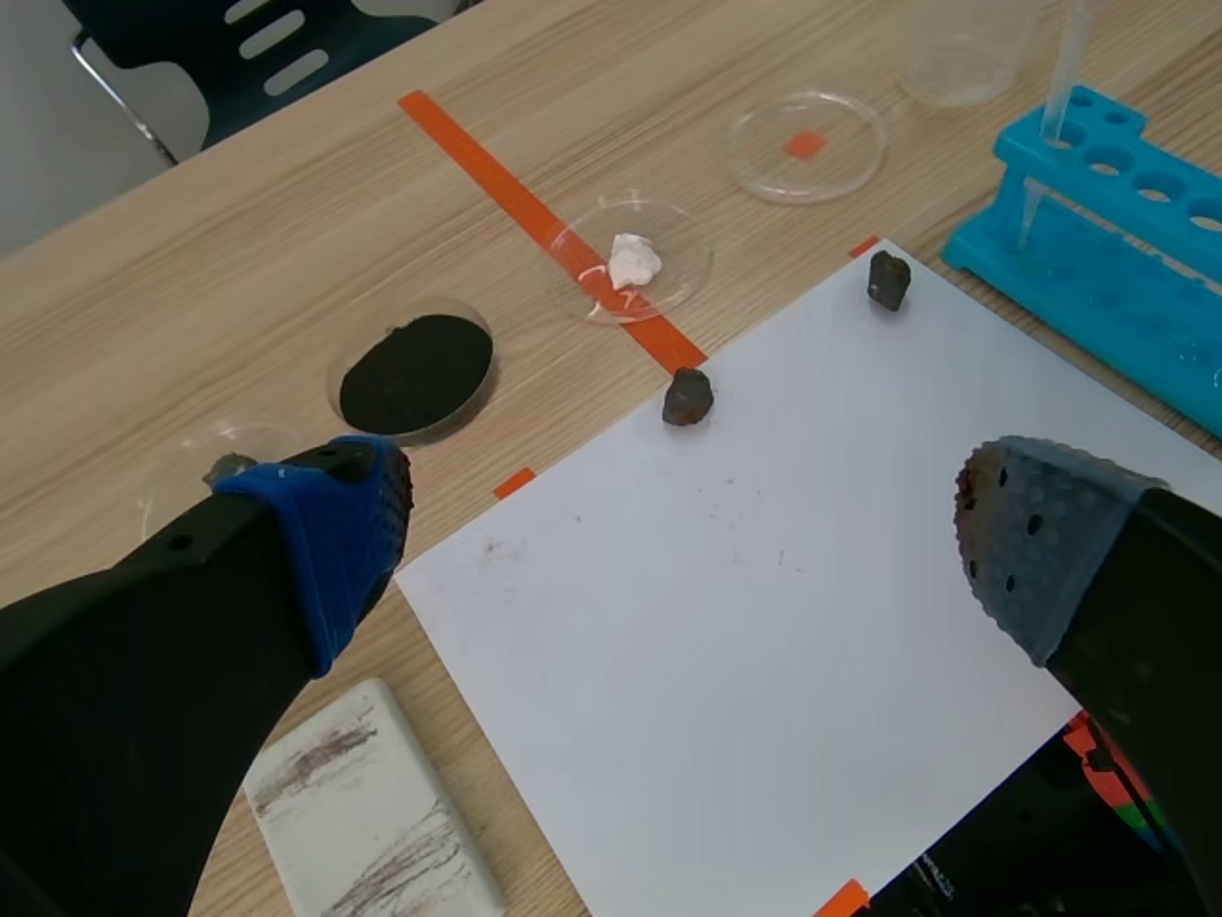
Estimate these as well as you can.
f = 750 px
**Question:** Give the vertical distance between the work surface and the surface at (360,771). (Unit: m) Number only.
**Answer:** 0.015

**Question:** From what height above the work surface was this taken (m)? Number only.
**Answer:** 0.289

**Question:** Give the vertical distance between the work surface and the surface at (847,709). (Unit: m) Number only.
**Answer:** 0.000

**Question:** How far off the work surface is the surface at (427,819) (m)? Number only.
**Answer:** 0.015

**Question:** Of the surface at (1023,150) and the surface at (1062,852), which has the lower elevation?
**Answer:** surface at (1062,852)

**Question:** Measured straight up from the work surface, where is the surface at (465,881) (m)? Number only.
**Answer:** 0.016

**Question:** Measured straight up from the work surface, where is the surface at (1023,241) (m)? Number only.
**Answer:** 0.017

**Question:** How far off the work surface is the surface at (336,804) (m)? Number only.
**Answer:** 0.015

